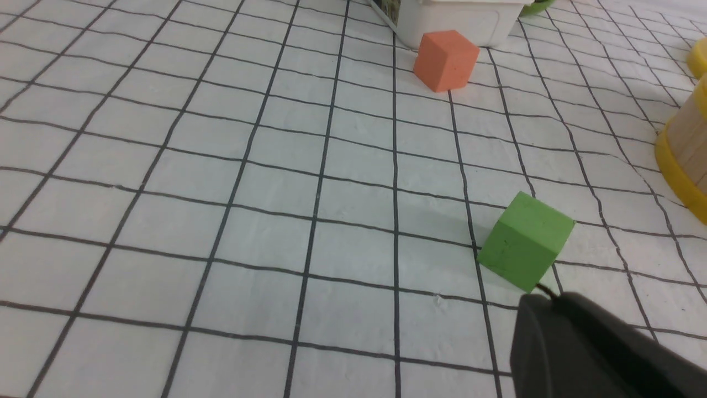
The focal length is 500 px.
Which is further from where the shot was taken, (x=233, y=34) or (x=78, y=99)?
(x=233, y=34)

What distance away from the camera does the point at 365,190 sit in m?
0.313

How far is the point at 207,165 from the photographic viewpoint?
30.3 cm

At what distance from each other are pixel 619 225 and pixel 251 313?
250 millimetres

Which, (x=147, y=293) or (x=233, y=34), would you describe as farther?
(x=233, y=34)

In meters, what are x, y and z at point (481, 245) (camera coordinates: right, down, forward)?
(0.075, 0.024, 0.299)

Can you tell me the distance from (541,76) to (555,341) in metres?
0.445

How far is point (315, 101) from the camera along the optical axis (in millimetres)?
375

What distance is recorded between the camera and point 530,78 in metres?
0.477

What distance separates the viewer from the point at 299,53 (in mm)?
422

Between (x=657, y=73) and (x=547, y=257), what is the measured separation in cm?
40.6

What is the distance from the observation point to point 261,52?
1.345ft

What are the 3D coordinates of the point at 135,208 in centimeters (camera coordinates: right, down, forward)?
(-11.9, 0.2, 27.0)

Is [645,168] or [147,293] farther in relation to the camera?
[645,168]

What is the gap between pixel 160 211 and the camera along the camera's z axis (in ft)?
0.891

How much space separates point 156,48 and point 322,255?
23.2 centimetres

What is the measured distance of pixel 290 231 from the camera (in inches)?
10.92

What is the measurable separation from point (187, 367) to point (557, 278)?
205 millimetres

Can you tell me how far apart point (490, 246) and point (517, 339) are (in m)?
0.168

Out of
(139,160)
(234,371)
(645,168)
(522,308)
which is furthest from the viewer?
(645,168)

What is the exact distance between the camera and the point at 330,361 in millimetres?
227

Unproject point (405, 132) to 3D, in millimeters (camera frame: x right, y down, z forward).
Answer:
(36, -54, 368)

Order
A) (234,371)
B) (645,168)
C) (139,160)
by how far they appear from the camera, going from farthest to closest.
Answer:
(645,168) > (139,160) > (234,371)
